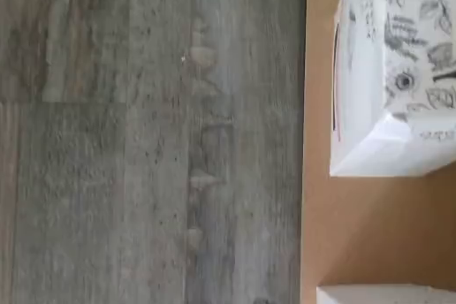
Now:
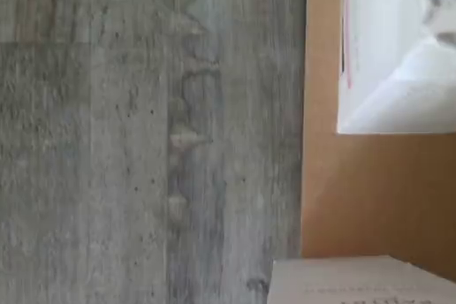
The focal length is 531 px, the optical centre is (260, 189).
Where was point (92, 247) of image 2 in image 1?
[122, 271]
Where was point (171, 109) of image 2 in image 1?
[191, 156]
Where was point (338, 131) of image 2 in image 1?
[330, 173]
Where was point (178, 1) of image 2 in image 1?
[199, 69]
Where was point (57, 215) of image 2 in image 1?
[93, 244]
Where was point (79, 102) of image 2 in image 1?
[115, 150]
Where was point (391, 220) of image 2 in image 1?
[373, 246]
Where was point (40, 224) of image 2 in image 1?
[79, 252]
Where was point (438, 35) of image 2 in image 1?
[394, 114]
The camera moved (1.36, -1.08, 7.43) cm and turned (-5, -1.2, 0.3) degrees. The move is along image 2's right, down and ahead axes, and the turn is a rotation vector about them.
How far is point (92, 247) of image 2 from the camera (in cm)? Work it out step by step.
Match in image 1: (122, 271)
Lens distortion: small
With the camera's turn undone = (122, 271) rotated by (5, 1.2, -0.3) degrees = (135, 224)
Parallax in x = 135 - 92 = 43 px
Pixels from centre = 135 - 260 = -125 px
Depth = (focal length × move right - pixels from centre × move ahead) / parallax = (531 × 1.36 - (-125) × 7.43) / 43 = (722.16 - (-928.75)) / 43 = 1650.91 / 43 = 38.4 cm
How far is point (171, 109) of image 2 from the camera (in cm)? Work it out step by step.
Match in image 1: (191, 156)
Lens distortion: small
With the camera's turn undone = (191, 156) rotated by (5, 1.2, -0.3) degrees = (201, 110)
Parallax in x = 201 - 171 = 30 px
Pixels from centre = 201 - 260 = -59 px
Depth = (focal length × move right - pixels from centre × move ahead) / parallax = (531 × 1.36 - (-59) × 7.43) / 30 = (722.16 - (-438.37)) / 30 = 1160.53 / 30 = 38.7 cm
